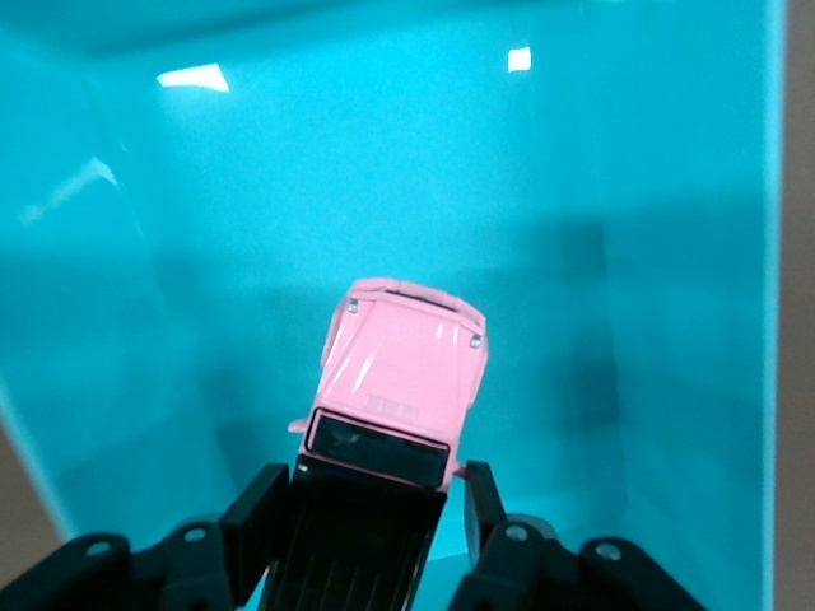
> To get to the turquoise bin at 555,162 in this view, which way must the pink jeep toy slide, left or right?
right
> Is the pink jeep toy too wide to be grasped by fingers that can open only to 4 inches? Yes or no?
no
> To get to the pink jeep toy, what vertical direction in the photo does the turquoise bin at 555,162 need to move in?
down
